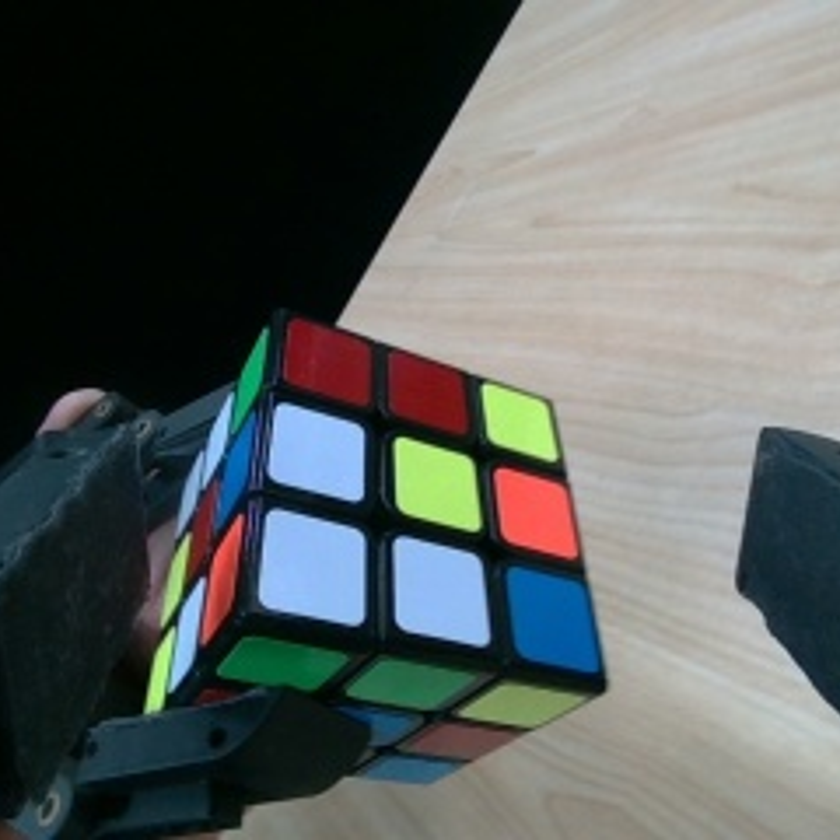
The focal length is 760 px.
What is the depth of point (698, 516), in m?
0.230
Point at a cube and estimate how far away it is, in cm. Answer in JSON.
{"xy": [379, 582], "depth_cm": 10.2}
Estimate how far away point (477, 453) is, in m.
0.126
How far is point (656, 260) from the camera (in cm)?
30.3
